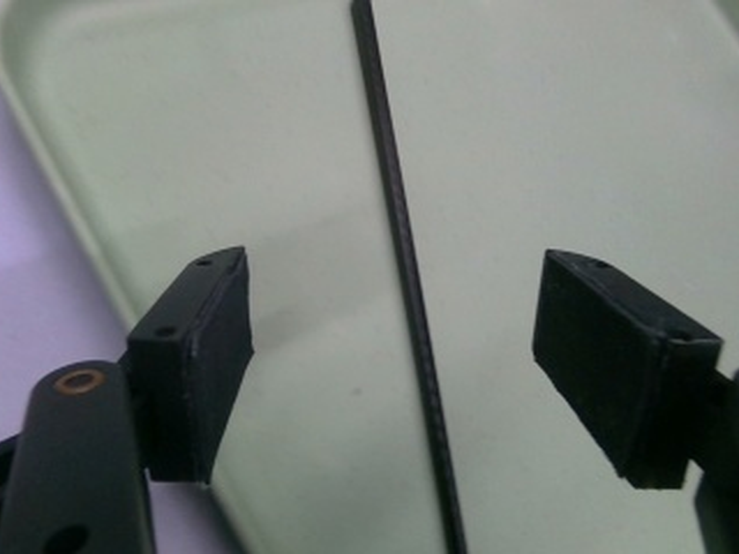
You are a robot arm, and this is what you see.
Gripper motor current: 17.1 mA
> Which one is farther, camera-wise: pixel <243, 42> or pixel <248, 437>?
pixel <243, 42>
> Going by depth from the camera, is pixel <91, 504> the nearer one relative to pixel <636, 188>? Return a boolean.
true
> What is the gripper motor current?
17.1 mA
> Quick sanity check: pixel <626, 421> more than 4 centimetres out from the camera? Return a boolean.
true
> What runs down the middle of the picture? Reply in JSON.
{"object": "thin black rod"}
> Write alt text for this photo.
A thin black rod lies on a pale green tray between two black gripper fingers.
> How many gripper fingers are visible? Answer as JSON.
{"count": 2}
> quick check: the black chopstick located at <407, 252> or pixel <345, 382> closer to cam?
pixel <345, 382>
